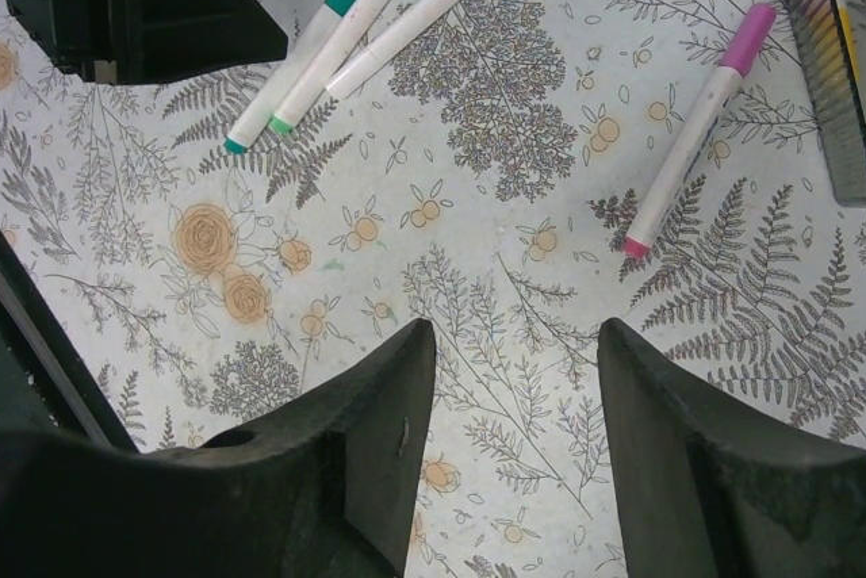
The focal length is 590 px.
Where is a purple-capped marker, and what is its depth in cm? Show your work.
Pixel: (689, 145)
Edges: (628, 254), (768, 4)
Size in pixels = √((768 − 628)² + (254 − 4)²) = 287 px
Actual size ≈ 12.4 cm
Distance = focal length × actual size / size in pixels = 590 × 12.4 / 287 = 25.5 cm
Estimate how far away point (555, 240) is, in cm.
28.5
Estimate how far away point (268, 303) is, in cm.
31.9
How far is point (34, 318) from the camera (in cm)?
35.4
